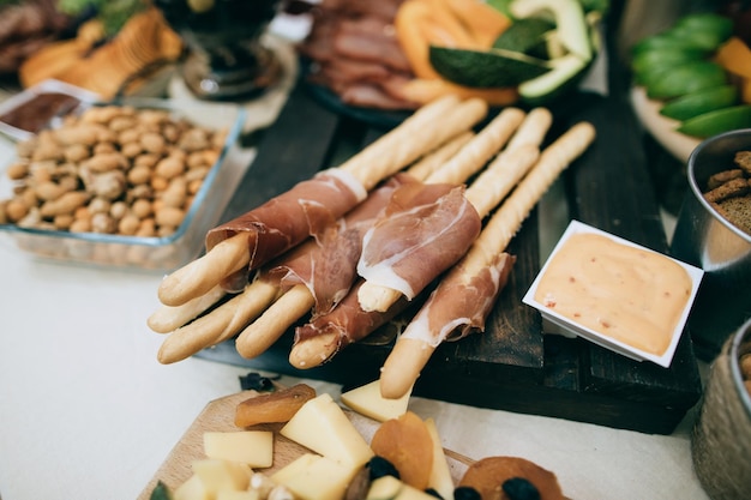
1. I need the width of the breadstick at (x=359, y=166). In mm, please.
18
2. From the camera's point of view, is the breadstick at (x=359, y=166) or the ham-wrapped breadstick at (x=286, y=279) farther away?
breadstick
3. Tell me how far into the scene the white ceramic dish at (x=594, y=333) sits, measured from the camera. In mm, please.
303
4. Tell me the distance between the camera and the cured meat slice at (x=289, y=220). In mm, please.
338
